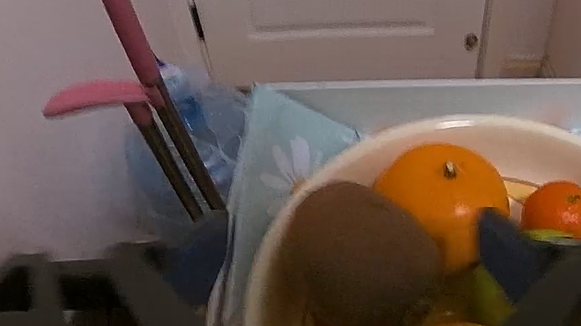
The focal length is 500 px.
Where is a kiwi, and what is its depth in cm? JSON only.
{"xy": [368, 265], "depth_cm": 16.0}
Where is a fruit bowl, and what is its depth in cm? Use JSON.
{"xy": [531, 153], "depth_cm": 24.7}
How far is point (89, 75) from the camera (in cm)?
85.6
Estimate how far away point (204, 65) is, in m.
1.372
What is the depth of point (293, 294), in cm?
20.3
